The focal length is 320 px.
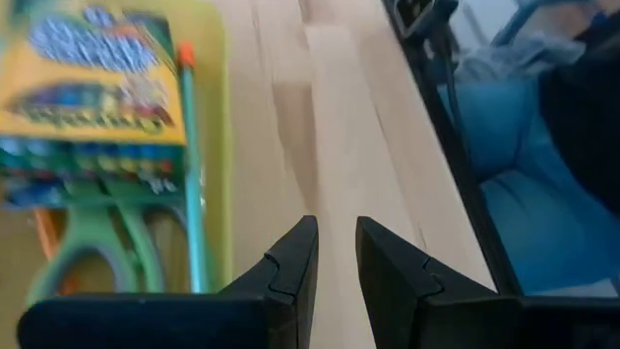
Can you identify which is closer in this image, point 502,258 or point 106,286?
point 106,286

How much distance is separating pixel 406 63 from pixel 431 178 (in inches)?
4.96

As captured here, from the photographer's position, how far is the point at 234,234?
19.1 cm

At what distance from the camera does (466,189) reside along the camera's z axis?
0.259 m

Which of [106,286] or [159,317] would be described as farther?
[106,286]

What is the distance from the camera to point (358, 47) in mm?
301

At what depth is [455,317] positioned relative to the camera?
48mm

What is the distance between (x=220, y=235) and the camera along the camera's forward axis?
0.188m

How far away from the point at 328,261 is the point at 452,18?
9.91 inches

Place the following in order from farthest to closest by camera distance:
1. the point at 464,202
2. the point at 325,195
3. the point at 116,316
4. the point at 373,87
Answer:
the point at 373,87, the point at 464,202, the point at 325,195, the point at 116,316

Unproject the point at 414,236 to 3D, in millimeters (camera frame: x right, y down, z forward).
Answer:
(75, 44, 227)

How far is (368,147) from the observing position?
25.1 centimetres

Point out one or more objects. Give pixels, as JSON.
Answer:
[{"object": "yellow-green crayon box", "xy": [89, 70]}]

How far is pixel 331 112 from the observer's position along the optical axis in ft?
0.839

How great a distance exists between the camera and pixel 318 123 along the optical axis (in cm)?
24.7

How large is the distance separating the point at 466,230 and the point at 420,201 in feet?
0.140

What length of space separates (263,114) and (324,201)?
0.078 m

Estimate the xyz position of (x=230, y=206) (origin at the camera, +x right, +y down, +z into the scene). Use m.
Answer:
(-0.049, 0.020, 0.197)
